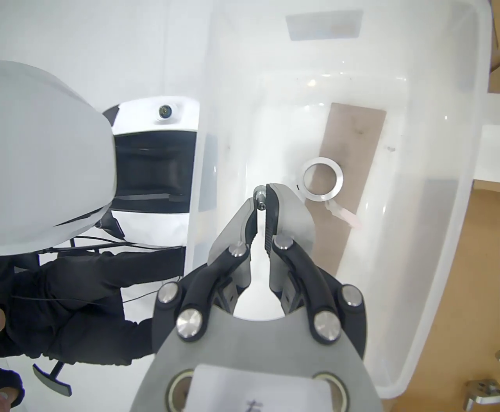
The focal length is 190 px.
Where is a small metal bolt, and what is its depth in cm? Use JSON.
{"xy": [259, 194], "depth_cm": 12.8}
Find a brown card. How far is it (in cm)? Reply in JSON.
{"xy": [363, 129], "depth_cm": 20.7}
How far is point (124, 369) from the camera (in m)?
1.327
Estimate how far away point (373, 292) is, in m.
0.219
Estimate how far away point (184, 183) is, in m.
0.699
